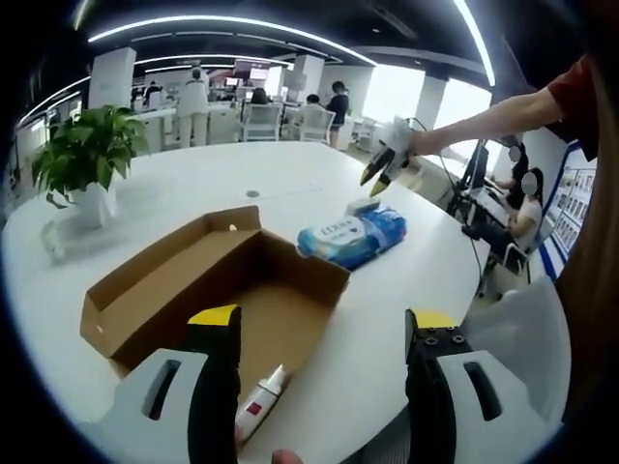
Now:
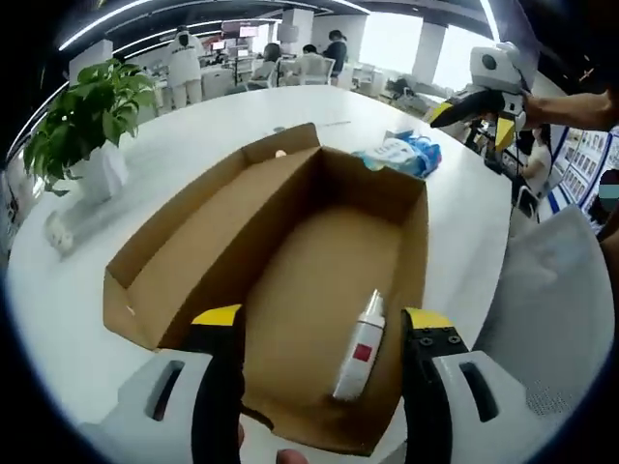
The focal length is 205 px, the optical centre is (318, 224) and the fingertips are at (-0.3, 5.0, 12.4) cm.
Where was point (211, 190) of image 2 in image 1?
[175, 249]
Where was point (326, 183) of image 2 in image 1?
[265, 261]
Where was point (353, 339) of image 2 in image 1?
[249, 398]
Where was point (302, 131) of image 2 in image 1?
[247, 213]
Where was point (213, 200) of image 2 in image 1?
[173, 259]
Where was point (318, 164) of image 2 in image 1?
[257, 245]
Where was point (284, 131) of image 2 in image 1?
[237, 209]
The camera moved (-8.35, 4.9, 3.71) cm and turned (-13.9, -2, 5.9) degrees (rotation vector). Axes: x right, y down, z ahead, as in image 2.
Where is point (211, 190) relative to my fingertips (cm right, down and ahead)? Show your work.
Match in image 1: (175, 249)
Lens distortion: too large to triangulate
Estimated depth: about 27.9 cm
Right of the camera: about -16.2 cm
Down from the camera: about -5.1 cm
From the fingertips = (right, down, depth) - fingertips = (-16.2, -5.1, 27.9) - (-0.3, 5.0, 12.4) = (-15.9, -10.1, 15.5) cm
Between the fingers? no
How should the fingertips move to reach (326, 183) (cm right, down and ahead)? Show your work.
Match in image 1: (265, 261)
Lens distortion: small
Corrected for the turn = (265, 261) rotated by (13.9, 2, -5.9) degrees = (275, 216)
Parallax in x = 275 - 326 = -51 px
Pixels from centre = 275 - 318 = -43 px
Depth = (focal length * move right - pixels from centre * move ahead) / parallax = (205 * (-8.35) - (-43) * 3.71) / (-51) = (-1711.75 - (-159.53)) / (-51) = -1552.22 / (-51) = 30.4 cm
Right of the camera: about 1.3 cm
Down from the camera: about -6.2 cm
From the fingertips = (right, down, depth) - fingertips = (1.3, -6.2, 30.4) - (-0.3, 5.0, 12.4) = (1.6, -11.2, 18.0) cm
Between the fingers? no
